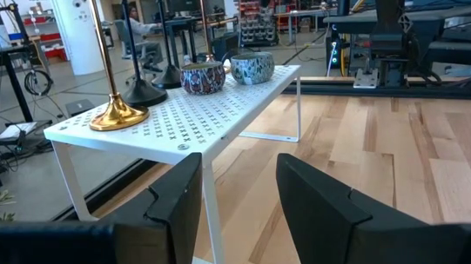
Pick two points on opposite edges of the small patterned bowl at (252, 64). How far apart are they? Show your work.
True size ≈ 6.4 cm
Edges: (231, 71), (273, 65)
Apparent size = √((273 - 231)² + (71 - 65)²) = 42 px
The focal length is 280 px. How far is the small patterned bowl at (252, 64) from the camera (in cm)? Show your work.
Depth = focal length × true size / apparent size = 280 × 6.4 / 42 = 42.7 cm
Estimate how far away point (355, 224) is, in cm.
5.8
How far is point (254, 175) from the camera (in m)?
0.40
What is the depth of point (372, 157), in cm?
39.6
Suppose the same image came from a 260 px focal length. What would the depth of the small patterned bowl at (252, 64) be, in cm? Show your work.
Depth = focal length × true size / apparent size = 260 × 6.4 / 42 = 39.6 cm
